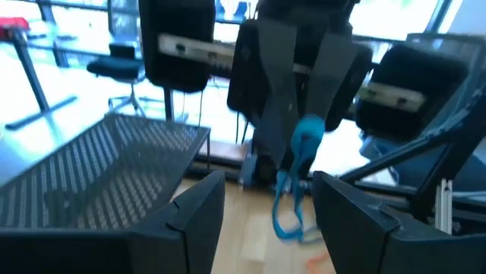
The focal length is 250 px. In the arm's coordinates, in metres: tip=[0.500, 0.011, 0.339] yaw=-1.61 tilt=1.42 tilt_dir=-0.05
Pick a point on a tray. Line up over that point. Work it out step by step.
Tray: pixel (105, 181)
Where the gripper would land: (267, 182)
Offset right in the picture ≈ -0.206 m
Offset up in the picture ≈ 0.204 m
Picture right, in the arm's axes = (cos(yaw), sin(yaw)) = (cos(-1.61), sin(-1.61)) = (-0.039, -0.999)
Picture up, in the arm's axes = (-sin(yaw), cos(yaw)) = (0.999, -0.039)
Move = offset right × picture right + offset up × picture up = -0.206 × (-0.039, -0.999) + 0.204 × (0.999, -0.039) = (0.212, 0.198) m
Target = tip + move = (0.500, 0.011) + (0.212, 0.198) = (0.712, 0.209) m
Length of the move = √(0.212² + 0.198²) = 0.290 m
Already lined up (within 0.02 m)? 0.290 ≥ 0.02, so no
